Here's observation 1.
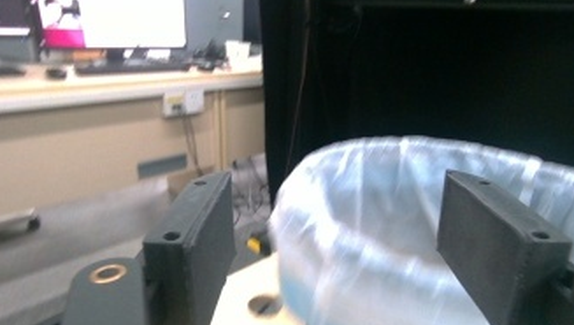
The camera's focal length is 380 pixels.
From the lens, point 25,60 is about 1.64 m away.
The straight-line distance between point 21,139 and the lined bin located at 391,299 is 1.40 m.
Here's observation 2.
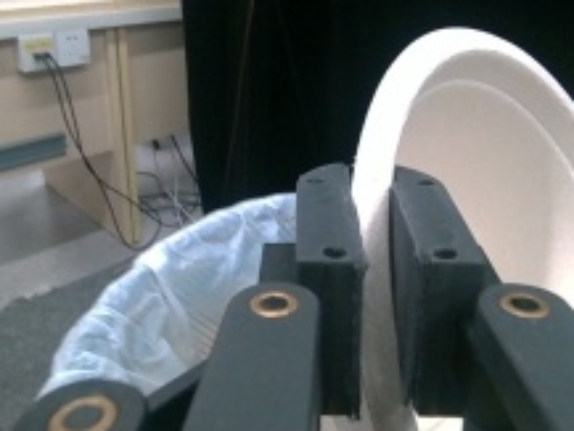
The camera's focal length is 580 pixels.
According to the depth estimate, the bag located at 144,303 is 0.21 m from the camera.
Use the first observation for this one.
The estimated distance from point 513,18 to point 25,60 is 1.82 m.
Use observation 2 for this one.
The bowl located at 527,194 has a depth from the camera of 0.21 m.
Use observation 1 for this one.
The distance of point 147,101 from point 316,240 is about 1.40 m.
